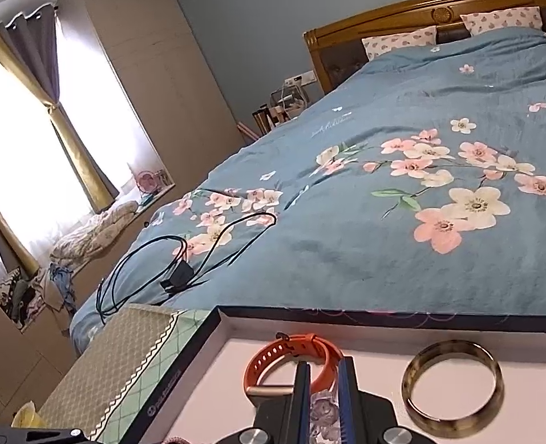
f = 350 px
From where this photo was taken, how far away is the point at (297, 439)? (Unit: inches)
2.9 in

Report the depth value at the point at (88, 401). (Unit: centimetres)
32.9 cm

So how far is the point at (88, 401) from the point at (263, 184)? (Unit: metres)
0.803 m

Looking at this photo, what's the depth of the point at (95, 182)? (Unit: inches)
92.3 in

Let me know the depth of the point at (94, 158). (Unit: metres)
2.372 m

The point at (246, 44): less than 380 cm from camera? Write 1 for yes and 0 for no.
1

